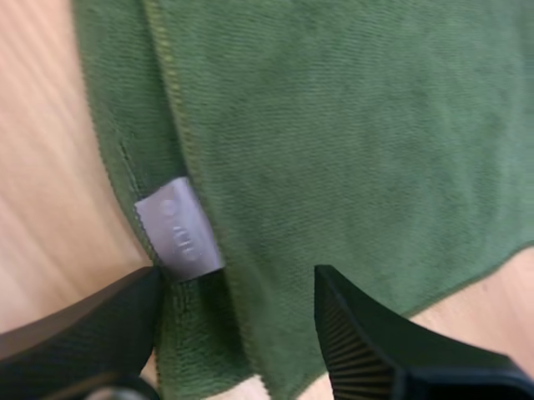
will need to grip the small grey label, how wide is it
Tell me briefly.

Something like 22 mm.

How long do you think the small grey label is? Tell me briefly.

Estimated 36 mm.

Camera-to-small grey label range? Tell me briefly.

The small grey label sits about 122 mm away.

